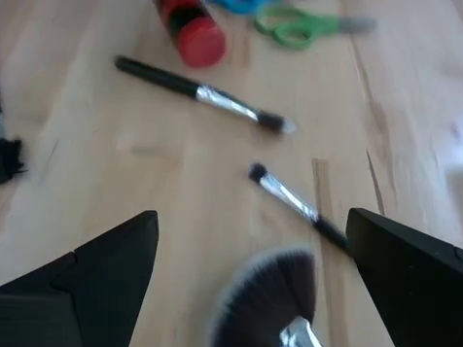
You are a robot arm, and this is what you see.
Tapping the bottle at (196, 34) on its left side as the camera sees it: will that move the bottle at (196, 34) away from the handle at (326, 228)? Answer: No
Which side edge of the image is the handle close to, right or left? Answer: Right
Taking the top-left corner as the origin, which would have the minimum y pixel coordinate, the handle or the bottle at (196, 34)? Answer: The bottle
